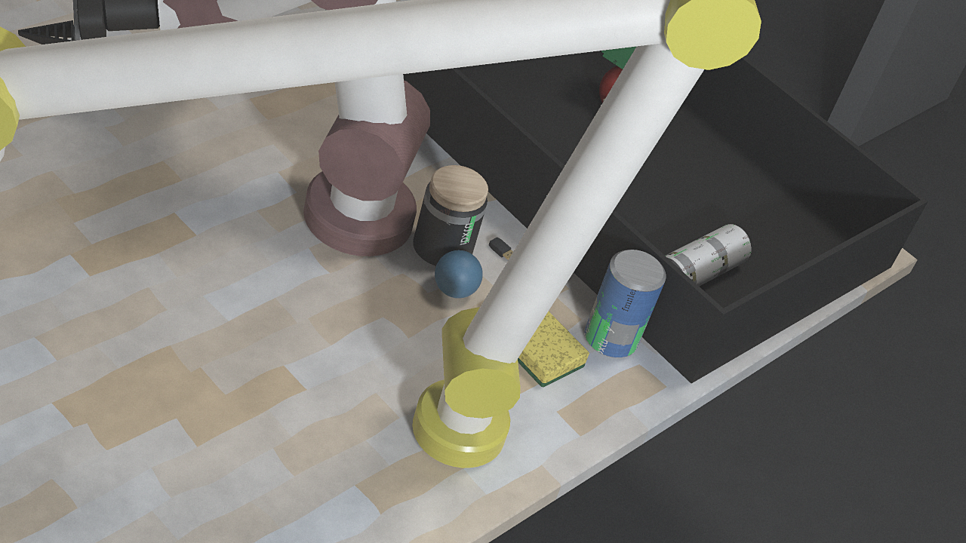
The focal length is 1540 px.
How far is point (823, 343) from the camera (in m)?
2.855
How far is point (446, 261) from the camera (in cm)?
179.3
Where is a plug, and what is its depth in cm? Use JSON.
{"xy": [500, 248], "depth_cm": 188.8}
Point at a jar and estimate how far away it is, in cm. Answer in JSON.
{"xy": [450, 213], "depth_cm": 179.0}
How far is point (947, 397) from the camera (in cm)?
282.4
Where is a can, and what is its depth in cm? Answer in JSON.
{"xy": [713, 253], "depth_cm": 189.8}
